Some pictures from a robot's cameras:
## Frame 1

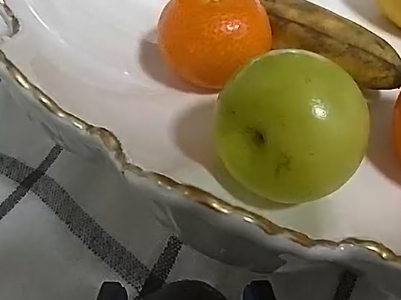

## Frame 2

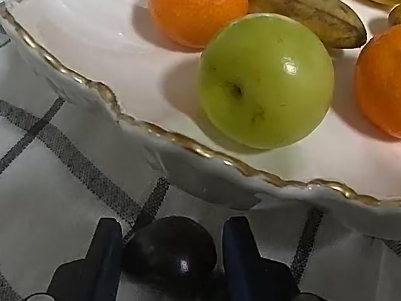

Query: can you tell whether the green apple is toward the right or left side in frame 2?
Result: right
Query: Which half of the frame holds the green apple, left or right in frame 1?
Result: right
